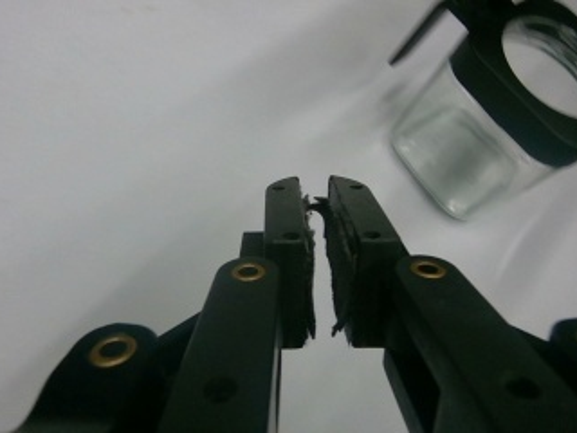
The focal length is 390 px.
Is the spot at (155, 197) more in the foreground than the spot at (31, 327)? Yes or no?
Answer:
no
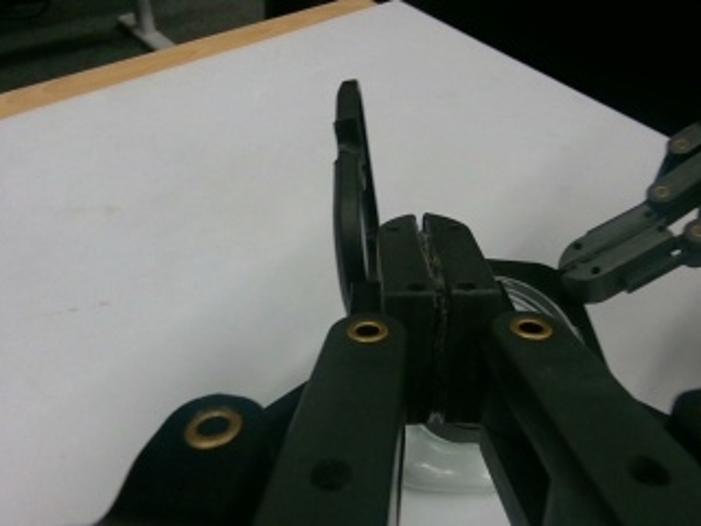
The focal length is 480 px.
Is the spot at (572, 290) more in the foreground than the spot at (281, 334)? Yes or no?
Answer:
yes
